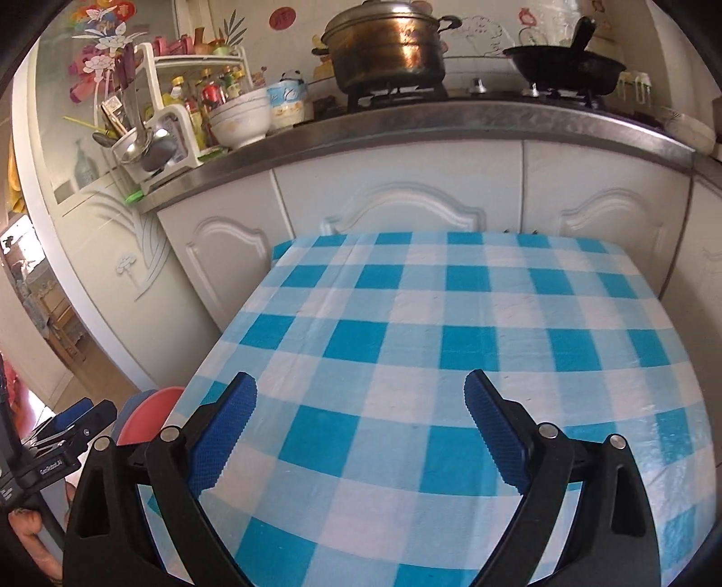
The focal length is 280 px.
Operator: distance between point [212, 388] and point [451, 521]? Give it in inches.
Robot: 10.3 in.
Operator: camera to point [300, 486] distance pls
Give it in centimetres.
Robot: 17.2 cm.
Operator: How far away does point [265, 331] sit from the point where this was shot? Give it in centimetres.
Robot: 32.0 cm.
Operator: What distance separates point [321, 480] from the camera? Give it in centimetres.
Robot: 17.5 cm.
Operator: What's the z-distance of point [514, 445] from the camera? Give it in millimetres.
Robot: 69 mm.
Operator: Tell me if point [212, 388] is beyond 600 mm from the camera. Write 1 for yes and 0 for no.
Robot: 0
